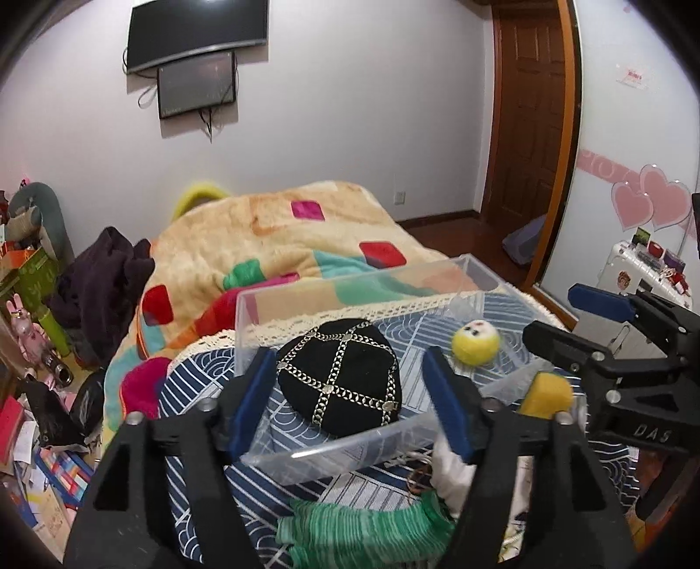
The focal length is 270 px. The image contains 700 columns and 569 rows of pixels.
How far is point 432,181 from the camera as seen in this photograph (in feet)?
6.058

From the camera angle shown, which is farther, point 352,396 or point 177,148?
point 177,148

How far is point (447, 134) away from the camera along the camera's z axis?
65.70 inches

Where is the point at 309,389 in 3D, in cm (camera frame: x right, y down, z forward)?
(-3.2, 8.2, 19.4)

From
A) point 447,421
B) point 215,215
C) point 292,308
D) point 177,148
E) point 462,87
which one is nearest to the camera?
point 447,421

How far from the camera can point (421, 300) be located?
0.334m

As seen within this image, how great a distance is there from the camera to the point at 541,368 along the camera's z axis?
16.5cm

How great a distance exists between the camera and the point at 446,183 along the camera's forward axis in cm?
191.4

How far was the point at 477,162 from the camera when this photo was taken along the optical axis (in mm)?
1936

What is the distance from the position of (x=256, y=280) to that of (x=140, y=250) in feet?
1.365

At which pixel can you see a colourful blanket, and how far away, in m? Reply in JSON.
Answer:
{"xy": [280, 244], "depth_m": 0.573}

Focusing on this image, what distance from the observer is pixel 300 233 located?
0.596 metres

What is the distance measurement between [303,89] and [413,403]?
149.1 centimetres

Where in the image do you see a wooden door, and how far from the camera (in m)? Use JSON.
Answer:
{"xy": [525, 131], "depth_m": 1.416}

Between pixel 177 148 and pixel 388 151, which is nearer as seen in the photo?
pixel 177 148

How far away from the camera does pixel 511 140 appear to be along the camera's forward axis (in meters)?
1.569

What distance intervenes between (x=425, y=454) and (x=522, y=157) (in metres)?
2.114

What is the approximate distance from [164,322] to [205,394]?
1.187 ft

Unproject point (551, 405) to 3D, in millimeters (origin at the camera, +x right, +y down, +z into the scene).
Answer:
(147, 90, 142)

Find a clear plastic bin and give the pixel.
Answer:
(350, 451)
